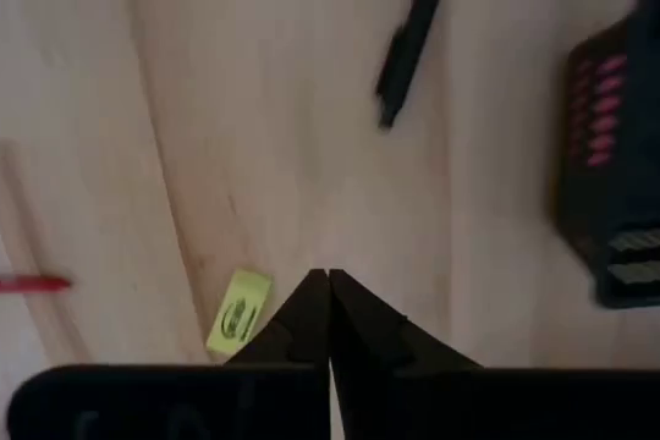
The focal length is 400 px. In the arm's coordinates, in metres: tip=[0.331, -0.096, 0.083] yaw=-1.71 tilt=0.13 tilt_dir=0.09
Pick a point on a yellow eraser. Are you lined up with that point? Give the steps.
Yellow eraser: at (249, 285)
Going straight down, the gripper lands at: (323, 218)
Error right in the picture ≈ -0.039 m
Error up in the picture ≈ -0.037 m
Picture right, in the arm's axes = (cos(yaw), sin(yaw)) = (cos(-1.71), sin(-1.71)) = (-0.139, -0.990)
Picture up, in the arm's axes = (-sin(yaw), cos(yaw)) = (0.990, -0.139)
Move = error right × picture right + error up × picture up = -0.039 × (-0.139, -0.990) + (-0.037) × (0.990, -0.139) = (-0.031, 0.044) m
Target = tip + move = (0.331, -0.096) + (-0.031, 0.044) = (0.300, -0.052) m
Length of the move = √((-0.031)² + 0.044²) = 0.054 m
Lined up (within 0.02 m)? 0.054 ≥ 0.02, so no
